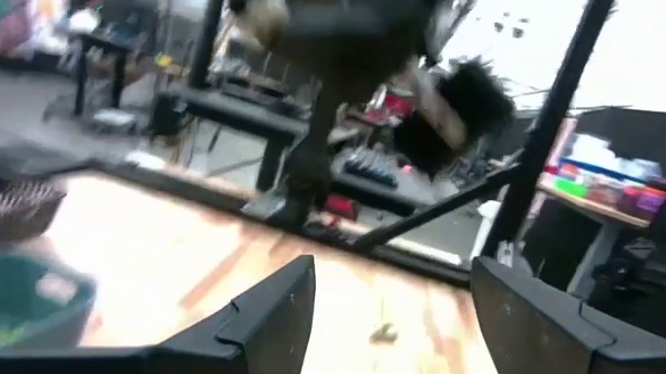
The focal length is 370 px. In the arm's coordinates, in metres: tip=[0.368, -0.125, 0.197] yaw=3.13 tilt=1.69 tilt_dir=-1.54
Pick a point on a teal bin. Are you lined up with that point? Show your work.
Teal bin: pixel (43, 293)
Where the gripper would land if lowered vertically: below the picture
Error right in the picture ≈ -0.219 m
Error up in the picture ≈ 0.165 m
Picture right, in the arm's axes = (cos(yaw), sin(yaw)) = (cos(3.13), sin(3.13)) = (-1.000, 0.012)
Picture up, in the arm's axes = (-sin(yaw), cos(yaw)) = (-0.012, -1.000)
Move = error right · picture right + error up · picture up = -0.219 · (-1.000, 0.012) + 0.165 · (-0.012, -1.000) = (0.217, -0.168) m
New position = tip + move = (0.368, -0.125) + (0.217, -0.168) = (0.585, -0.293) m
Distance to move = √(0.217² + (-0.168)²) = 0.274 m
Lined up (within 0.02 m)? 0.274 ≥ 0.02, so no
